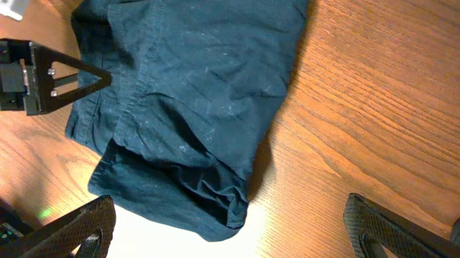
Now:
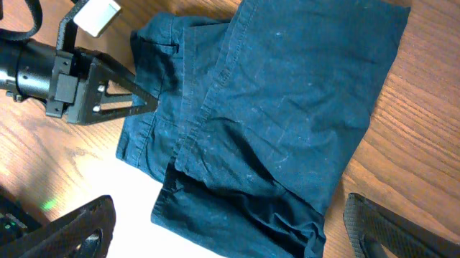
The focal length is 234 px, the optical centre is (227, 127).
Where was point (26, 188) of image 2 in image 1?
[22, 197]
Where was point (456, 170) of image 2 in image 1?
[438, 160]
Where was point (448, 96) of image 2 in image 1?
[426, 86]
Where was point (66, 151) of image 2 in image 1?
[59, 158]
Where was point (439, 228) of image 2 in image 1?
[426, 218]
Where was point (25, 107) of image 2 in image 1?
[17, 117]
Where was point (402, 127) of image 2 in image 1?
[383, 120]
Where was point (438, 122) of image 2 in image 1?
[418, 112]
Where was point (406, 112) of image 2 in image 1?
[387, 104]
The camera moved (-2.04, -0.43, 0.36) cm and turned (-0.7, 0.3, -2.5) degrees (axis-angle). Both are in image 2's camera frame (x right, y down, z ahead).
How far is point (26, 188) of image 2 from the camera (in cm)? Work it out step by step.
Same point in image 1: (22, 197)
Lens distortion: small
Corrected for the turn = (22, 197) rotated by (0.7, -0.3, 2.5) degrees = (18, 185)
Parallax in x = 18 − 26 = -8 px, too small to triangulate
Estimated depth ≈ 43.1 cm
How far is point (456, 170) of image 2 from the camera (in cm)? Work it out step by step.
Same point in image 1: (438, 160)
Lens distortion: small
Corrected for the turn = (438, 160) rotated by (0.7, -0.3, 2.5) degrees = (434, 166)
Parallax in x = 434 − 456 = -22 px
Pixels from centre = 434 − 227 = 207 px
Depth = (focal length × move right − pixels from centre × move ahead) / parallax = (234 × (-2.04) − 207 × 0.36) / (-22) = (-477.36 − 74.52) / (-22) = -551.88 / (-22) = 25.1 cm
